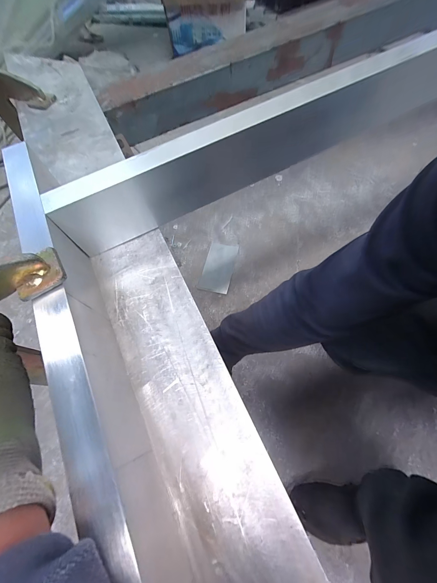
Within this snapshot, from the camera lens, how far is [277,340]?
1.447ft

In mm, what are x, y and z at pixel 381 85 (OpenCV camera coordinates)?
(146, -183, 229)

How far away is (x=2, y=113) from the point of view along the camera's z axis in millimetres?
373

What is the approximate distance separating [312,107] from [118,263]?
211 millimetres

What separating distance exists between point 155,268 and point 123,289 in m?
0.032

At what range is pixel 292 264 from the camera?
2.836 ft

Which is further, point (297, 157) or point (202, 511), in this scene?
point (297, 157)

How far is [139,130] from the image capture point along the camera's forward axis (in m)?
0.493

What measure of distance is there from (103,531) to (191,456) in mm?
69

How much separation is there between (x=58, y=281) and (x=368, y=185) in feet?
3.647

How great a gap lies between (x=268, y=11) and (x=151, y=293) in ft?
6.496

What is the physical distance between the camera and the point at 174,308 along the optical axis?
0.211 meters

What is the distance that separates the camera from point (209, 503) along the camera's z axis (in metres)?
0.158

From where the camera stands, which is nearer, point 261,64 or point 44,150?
point 44,150

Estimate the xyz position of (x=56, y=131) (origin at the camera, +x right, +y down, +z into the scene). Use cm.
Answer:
(-19.6, -19.3, 31.1)

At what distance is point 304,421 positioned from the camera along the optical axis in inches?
26.11

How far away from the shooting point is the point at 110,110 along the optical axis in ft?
1.459

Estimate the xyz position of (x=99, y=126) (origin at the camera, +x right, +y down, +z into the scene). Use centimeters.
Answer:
(-14.4, -20.0, 31.2)

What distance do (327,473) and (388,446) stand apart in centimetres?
16.6

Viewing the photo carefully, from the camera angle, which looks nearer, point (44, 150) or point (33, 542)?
point (33, 542)

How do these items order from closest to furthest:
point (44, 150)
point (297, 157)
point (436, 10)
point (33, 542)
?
point (33, 542)
point (297, 157)
point (44, 150)
point (436, 10)

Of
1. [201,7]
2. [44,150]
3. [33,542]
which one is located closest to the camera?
[33,542]

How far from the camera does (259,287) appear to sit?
83.6 cm
